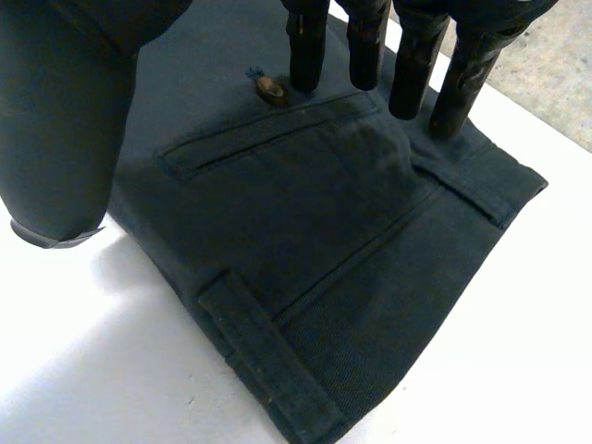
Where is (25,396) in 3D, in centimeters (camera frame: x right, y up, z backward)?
(-7.5, -5.0, -10.1)

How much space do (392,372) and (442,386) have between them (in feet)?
0.116

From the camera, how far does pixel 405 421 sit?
0.138 meters

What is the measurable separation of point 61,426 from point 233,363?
50 mm

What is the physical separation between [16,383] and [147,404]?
36mm

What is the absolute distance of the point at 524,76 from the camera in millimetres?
525

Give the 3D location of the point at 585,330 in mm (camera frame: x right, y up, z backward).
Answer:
(173, -66, -214)

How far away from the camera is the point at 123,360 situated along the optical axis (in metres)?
0.114

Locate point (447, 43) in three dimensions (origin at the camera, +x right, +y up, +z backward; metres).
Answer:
(0.242, 0.275, -0.568)

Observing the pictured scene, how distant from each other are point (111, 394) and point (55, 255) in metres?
0.052

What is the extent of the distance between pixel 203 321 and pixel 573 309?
0.228 metres

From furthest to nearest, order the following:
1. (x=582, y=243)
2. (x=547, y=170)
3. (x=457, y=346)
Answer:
(x=547, y=170) > (x=582, y=243) > (x=457, y=346)

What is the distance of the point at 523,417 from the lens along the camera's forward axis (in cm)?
15.7

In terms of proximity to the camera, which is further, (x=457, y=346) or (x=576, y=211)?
(x=576, y=211)

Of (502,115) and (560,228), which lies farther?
(502,115)

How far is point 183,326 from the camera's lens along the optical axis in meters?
0.127

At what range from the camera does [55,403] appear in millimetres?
102

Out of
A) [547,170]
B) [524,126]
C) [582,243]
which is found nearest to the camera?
[582,243]

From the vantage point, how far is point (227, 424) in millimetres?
114

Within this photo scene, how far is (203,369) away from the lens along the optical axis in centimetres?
12.1

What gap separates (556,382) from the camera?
178 millimetres

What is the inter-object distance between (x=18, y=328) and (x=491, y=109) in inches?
20.35

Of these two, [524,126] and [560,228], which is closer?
[560,228]
